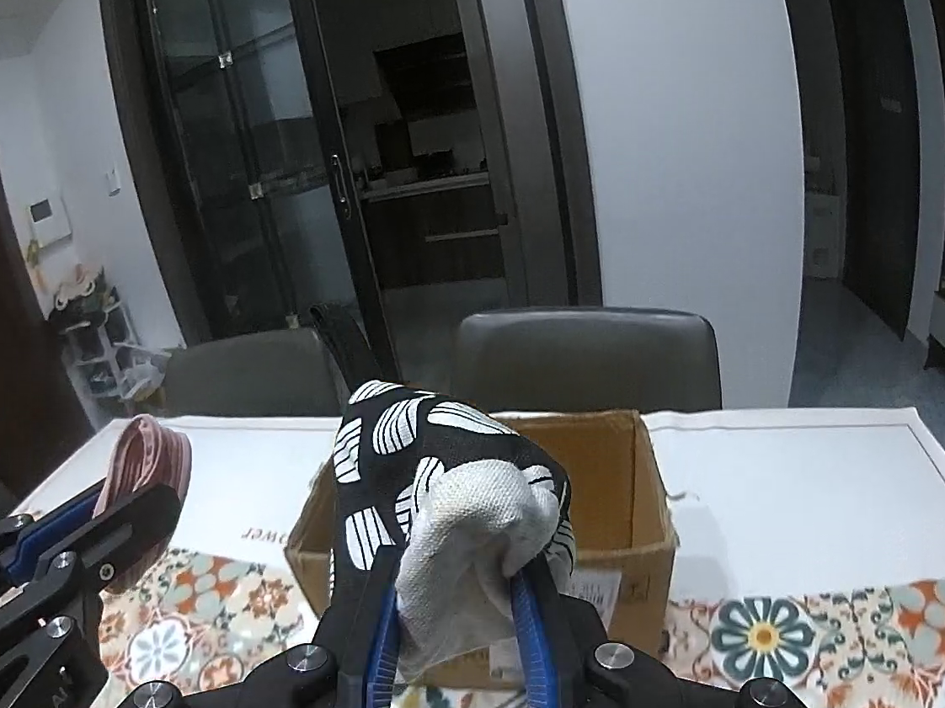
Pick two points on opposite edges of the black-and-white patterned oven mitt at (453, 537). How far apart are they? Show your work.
Actual span: about 6.4 cm
Edge pixels: (453, 400), (453, 656)
Apparent span = 656 - 400 = 256 px
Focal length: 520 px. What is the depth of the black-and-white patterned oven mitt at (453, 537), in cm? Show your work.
Depth = focal length * actual span / apparent span = 520 * 6.4 / 256 = 13.0 cm
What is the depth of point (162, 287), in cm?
172.6
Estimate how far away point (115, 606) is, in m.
0.477
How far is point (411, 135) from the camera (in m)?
3.317
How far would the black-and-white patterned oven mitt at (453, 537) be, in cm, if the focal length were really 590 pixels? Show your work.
Depth = focal length * actual span / apparent span = 590 * 6.4 / 256 = 14.8 cm
